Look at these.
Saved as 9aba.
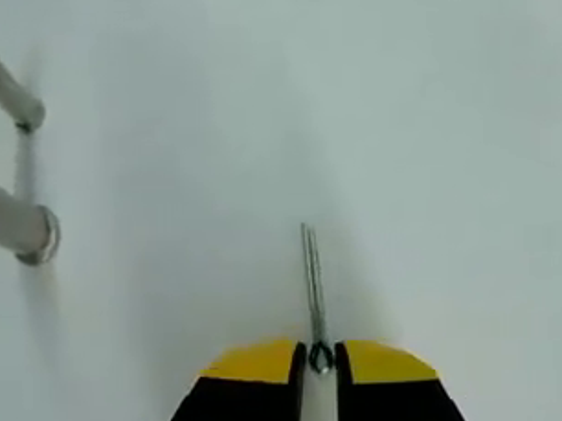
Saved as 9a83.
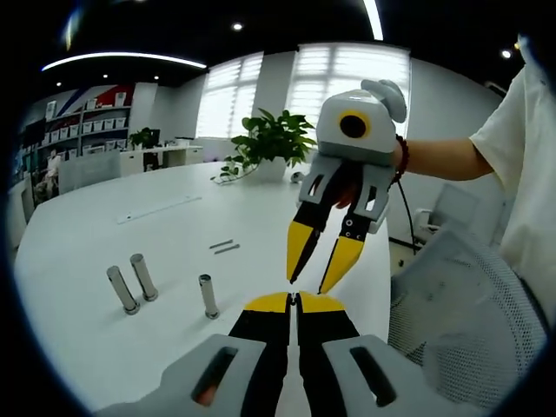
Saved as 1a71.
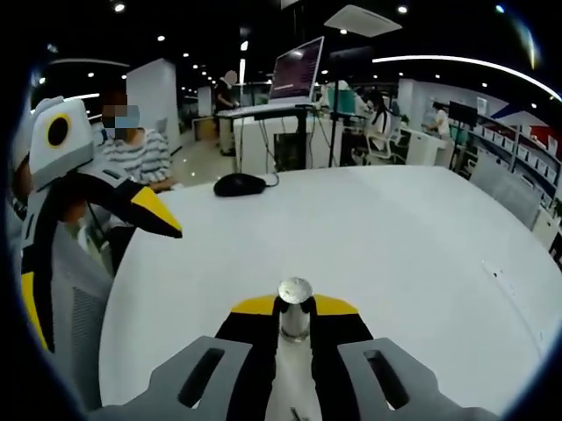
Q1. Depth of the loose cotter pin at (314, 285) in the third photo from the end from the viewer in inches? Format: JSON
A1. {"answer_in": 5.3}

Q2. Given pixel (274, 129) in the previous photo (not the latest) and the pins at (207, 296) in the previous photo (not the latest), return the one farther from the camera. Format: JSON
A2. {"answer": "pixel (274, 129) in the previous photo (not the latest)"}

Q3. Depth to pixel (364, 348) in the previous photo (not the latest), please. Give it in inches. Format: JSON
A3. {"answer_in": 2.0}

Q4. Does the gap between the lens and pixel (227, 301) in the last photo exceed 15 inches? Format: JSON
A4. {"answer": false}

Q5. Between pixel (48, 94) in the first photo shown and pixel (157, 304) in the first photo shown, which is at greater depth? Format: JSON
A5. {"answer": "pixel (48, 94) in the first photo shown"}

